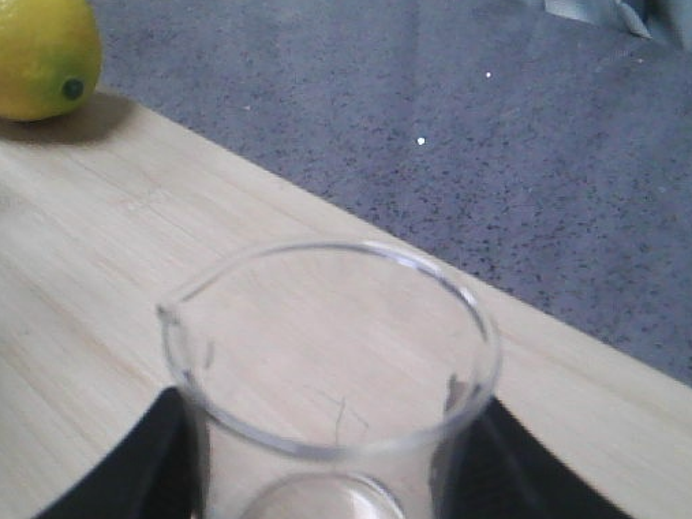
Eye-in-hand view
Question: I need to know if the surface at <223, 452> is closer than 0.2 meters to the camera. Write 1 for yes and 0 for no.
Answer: 1

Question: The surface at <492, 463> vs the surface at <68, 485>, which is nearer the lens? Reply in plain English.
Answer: For the surface at <492, 463> versus the surface at <68, 485>, closer to the camera is the surface at <492, 463>.

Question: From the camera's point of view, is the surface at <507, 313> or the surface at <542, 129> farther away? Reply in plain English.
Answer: Checking the surface at <542, 129> against the surface at <507, 313>, the farther from the camera turns out to be the surface at <542, 129>.

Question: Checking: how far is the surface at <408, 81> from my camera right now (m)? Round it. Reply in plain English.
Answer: The surface at <408, 81> appears at a camera distance of 0.39 meters.

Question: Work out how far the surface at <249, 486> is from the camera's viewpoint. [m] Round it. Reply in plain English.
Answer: In camera coordinates, the surface at <249, 486> has a depth of 0.10 meters.

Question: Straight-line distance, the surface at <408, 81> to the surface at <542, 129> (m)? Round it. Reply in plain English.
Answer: The direct distance between the surface at <408, 81> and the surface at <542, 129> works out to 0.09 meters.

